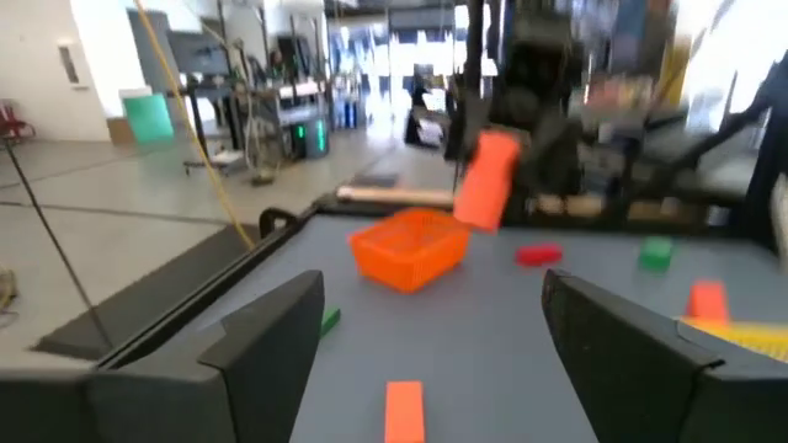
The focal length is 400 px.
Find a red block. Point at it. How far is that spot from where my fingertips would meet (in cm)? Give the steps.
Where the fingertips would meet: at (434, 295), depth ≈ 11.0 cm
Red block: at (534, 256), depth ≈ 56.2 cm
Ahead = object depth − fingertip depth = 56.2 − 11.0 = 45.2 cm
Right of the fingertips ≈ 18.4 cm
Down from the fingertips ≈ 2.5 cm
Distance = √(ahead² + right² + down²) = √(45.2² + 18.4² + 2.5²) = 48.9 cm
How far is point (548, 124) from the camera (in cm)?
29.5
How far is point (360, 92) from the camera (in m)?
4.66
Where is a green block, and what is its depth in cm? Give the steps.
Pixel: (658, 246)
Edges: (653, 270), (659, 237)
Size in the image = √((659 − 653)² + (270 − 237)²) = 34 px
Physical size ≈ 4.8 cm
Distance from the camera = focal length × physical size / size in the image = 400 × 4.8 / 34 = 56.5 cm
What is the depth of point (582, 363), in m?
0.09
